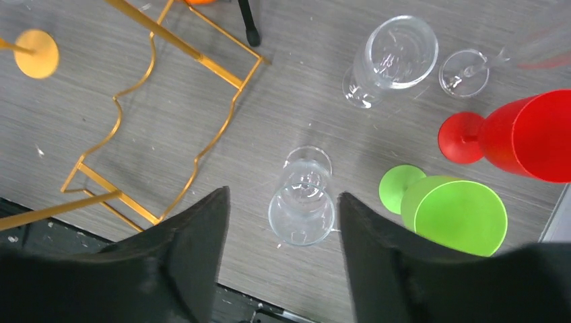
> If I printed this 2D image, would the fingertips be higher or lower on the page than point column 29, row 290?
In the 2D image, the fingertips appear higher than point column 29, row 290.
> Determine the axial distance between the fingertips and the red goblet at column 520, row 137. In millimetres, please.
The red goblet at column 520, row 137 is 130 millimetres ahead.
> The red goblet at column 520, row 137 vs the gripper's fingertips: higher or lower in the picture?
In the picture, the red goblet at column 520, row 137 appears higher than the gripper's fingertips.
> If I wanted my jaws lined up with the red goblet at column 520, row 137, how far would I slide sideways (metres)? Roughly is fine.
For the red goblet at column 520, row 137: 0.25 metres to the right.
